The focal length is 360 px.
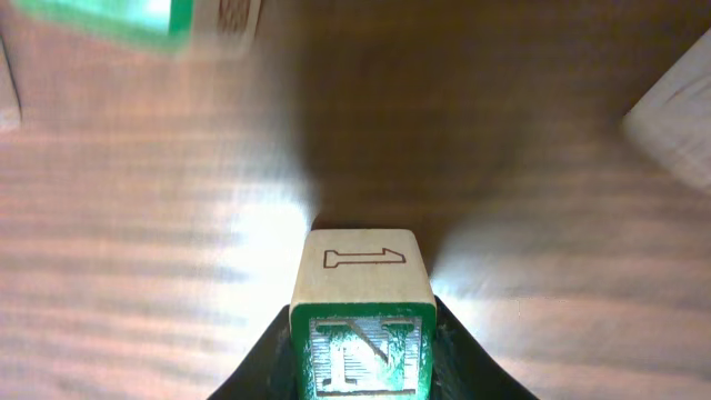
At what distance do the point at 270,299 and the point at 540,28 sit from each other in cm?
10.0

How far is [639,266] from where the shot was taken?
96mm

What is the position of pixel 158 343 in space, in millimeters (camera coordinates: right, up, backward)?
(-66, -50, -123)

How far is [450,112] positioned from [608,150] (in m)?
0.039

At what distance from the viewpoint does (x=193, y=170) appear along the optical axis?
0.096m

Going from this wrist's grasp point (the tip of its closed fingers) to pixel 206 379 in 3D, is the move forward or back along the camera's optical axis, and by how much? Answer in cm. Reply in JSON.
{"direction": "forward", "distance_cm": 3.3}

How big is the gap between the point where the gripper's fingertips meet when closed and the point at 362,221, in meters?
0.029

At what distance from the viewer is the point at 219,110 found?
0.089 meters

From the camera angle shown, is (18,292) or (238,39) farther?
(18,292)

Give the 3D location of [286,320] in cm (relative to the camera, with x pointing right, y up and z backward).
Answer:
(-1.5, -2.8, -8.2)

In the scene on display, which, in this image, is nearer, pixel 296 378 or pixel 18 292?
pixel 296 378

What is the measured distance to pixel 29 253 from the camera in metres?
0.112

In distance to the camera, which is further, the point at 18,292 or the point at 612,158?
the point at 18,292

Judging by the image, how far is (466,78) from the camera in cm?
8.2

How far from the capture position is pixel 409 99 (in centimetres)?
8.5

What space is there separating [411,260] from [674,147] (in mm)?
66

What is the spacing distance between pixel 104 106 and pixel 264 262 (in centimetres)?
5.9

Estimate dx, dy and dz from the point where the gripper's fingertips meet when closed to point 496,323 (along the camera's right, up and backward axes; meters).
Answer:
(0.043, -0.003, -0.013)

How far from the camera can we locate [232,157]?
3.70 inches

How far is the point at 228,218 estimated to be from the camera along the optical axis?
0.101m

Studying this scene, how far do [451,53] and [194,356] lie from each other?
12.4 centimetres

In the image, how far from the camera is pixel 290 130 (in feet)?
0.295

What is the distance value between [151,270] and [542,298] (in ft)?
0.384

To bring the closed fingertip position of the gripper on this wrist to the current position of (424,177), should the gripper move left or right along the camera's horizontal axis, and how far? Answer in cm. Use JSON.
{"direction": "right", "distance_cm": 1.9}

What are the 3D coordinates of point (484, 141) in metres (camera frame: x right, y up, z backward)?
(0.032, 0.014, -0.087)
